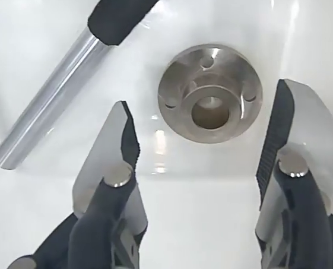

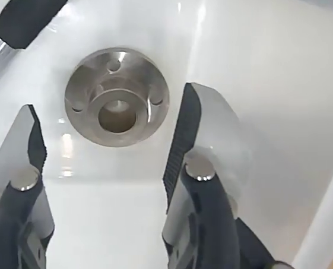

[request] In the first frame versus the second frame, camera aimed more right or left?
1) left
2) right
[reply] 1
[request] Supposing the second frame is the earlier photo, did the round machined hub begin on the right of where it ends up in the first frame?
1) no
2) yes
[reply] 1
